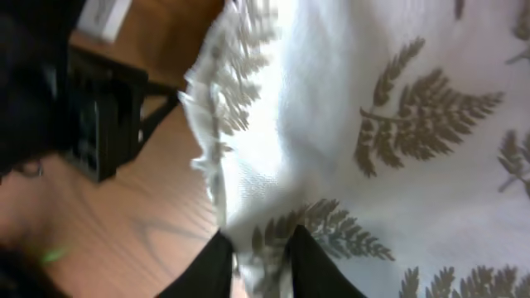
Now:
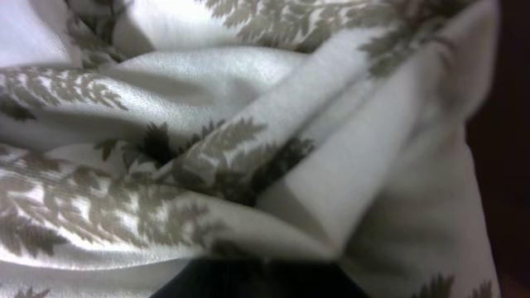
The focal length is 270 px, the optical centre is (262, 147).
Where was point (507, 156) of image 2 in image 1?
out of view
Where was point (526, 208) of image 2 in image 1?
out of view
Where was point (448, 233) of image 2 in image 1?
out of view
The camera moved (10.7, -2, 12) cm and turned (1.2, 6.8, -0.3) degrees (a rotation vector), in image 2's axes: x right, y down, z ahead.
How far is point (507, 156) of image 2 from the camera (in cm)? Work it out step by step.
In image 1: out of view, so can't triangulate
Depth ≈ 9.3 cm
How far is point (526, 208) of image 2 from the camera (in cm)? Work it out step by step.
In image 1: out of view, so can't triangulate
Depth ≈ 9.2 cm
